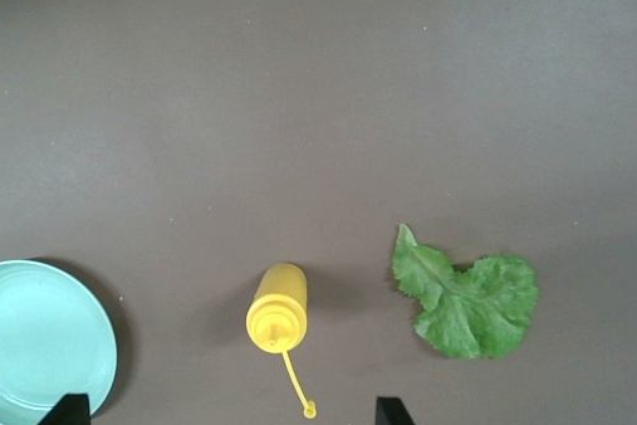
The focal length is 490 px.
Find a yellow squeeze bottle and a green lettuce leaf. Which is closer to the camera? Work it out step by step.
Yellow squeeze bottle: pixel (275, 317), depth: about 36.6 cm
Green lettuce leaf: pixel (476, 309), depth: about 49.5 cm
Comparison: 36.6 < 49.5
Closer: yellow squeeze bottle
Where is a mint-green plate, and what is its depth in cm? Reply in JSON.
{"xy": [28, 332], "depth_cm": 54.3}
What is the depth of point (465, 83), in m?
0.474
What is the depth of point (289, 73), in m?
0.486
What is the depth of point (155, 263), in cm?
52.6
